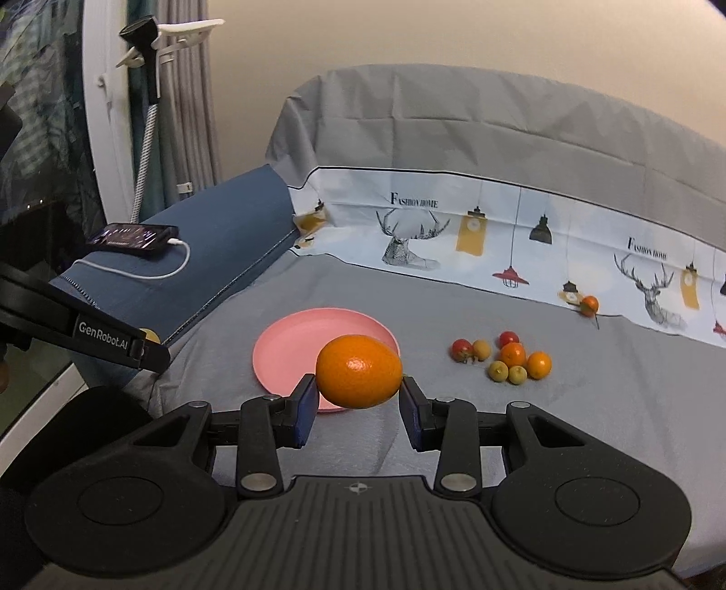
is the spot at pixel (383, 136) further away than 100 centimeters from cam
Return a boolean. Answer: false
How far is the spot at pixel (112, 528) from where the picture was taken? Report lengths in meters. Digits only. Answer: 0.035
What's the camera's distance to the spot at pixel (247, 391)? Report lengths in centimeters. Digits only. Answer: 40.8
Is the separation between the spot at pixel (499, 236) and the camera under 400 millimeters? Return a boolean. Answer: false
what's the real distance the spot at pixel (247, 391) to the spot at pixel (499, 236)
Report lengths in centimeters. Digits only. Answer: 61.5
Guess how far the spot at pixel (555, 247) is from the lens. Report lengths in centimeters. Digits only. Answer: 68.1
